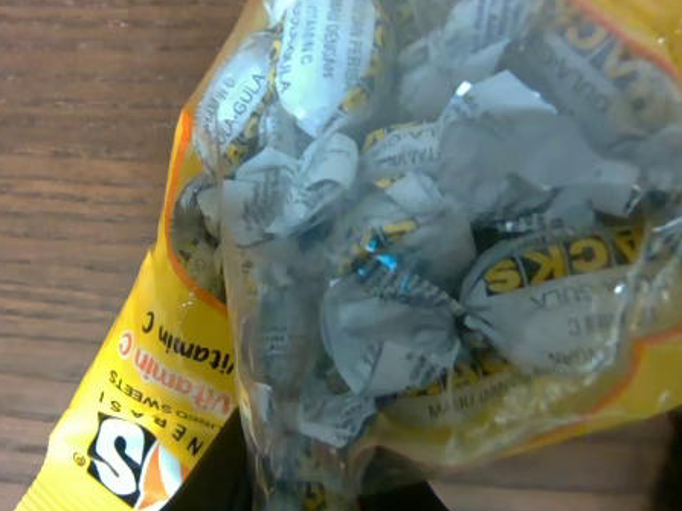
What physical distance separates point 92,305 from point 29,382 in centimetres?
2.6

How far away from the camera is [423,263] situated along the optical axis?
9.4 centimetres

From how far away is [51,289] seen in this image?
4.53 inches

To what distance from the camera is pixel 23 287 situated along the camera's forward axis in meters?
0.12

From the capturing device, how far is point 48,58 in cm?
11.2

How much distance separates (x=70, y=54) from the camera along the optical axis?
0.368 ft

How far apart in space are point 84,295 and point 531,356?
0.326 ft

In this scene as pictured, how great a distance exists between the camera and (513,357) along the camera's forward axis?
9.2cm

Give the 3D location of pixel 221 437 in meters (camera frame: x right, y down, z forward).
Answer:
(-0.019, 0.028, 0.076)

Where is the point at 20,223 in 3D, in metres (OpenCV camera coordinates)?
(-0.078, -0.008, 0.114)

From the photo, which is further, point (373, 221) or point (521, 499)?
point (521, 499)

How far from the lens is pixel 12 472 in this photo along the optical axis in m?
0.12

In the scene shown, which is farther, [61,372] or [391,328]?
[61,372]

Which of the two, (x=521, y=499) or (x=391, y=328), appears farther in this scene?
(x=521, y=499)

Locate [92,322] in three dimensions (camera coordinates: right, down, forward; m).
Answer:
(-0.060, 0.016, 0.116)

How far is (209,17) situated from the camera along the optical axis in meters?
0.11

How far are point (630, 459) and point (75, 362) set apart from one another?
13.2 cm

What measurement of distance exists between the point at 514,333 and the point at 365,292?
2.8cm

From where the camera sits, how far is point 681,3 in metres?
0.11

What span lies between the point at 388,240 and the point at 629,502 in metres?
0.09

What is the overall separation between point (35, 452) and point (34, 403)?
0.041ft
